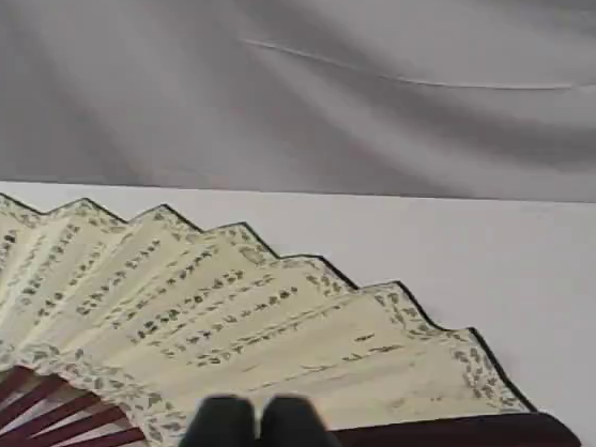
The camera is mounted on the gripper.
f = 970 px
point column 407, row 343 depth from viewpoint = 0.53 metres
point column 280, row 92 range from camera = 1.55 metres
point column 381, row 242 vs point column 183, row 21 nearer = point column 381, row 242
point-to-point distance point column 381, row 242–point column 183, row 21 = 0.93 metres
point column 385, row 320 distance to camera = 0.55 metres
estimated depth of point column 546, row 196 = 1.68 metres
point column 448, row 106 range from camera = 1.59 metres
